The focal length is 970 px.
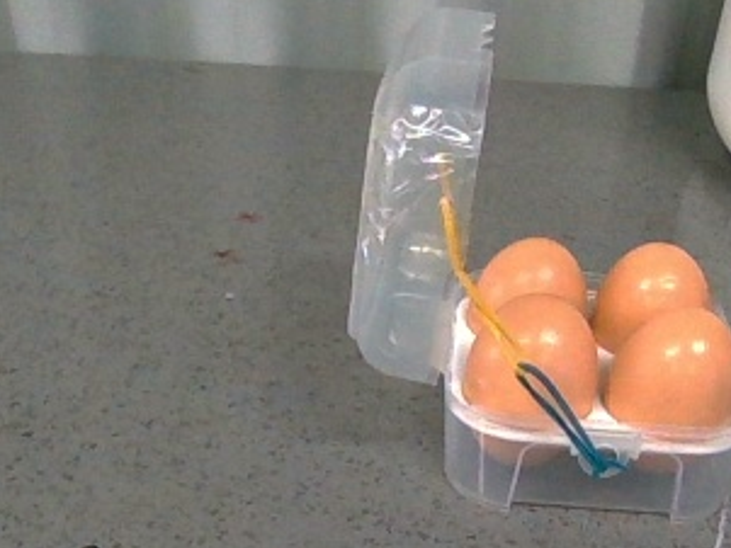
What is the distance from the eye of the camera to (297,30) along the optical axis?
770mm

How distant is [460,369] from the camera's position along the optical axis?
31.2cm

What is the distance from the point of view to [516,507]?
0.31 meters

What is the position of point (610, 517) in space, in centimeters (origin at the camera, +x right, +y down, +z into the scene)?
(7.9, 7.9, 30.4)

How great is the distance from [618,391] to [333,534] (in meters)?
0.10

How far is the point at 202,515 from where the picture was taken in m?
0.30

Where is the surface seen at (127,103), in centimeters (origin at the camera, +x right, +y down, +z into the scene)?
(-16.1, -11.5, 68.5)

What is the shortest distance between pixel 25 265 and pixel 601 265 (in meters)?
0.27

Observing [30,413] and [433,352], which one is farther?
[30,413]

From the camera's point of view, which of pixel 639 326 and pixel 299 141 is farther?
pixel 299 141

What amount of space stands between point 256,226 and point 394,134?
23.1cm

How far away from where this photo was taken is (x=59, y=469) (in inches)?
12.75

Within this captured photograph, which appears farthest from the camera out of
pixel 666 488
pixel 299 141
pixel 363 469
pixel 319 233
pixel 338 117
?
pixel 338 117

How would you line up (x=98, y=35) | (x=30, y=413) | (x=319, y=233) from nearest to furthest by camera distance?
(x=30, y=413), (x=319, y=233), (x=98, y=35)

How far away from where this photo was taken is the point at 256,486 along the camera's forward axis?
0.32 m

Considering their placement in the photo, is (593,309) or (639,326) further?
(593,309)

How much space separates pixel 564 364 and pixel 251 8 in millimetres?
546

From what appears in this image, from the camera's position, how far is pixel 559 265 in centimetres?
33.4

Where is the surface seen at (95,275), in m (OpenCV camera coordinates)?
(-0.123, 0.001, 0.453)

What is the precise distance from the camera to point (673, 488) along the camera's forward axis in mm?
296

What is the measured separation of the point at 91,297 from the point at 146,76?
35.2 cm

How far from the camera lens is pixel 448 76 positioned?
0.919 ft

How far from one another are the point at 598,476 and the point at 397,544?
65 millimetres
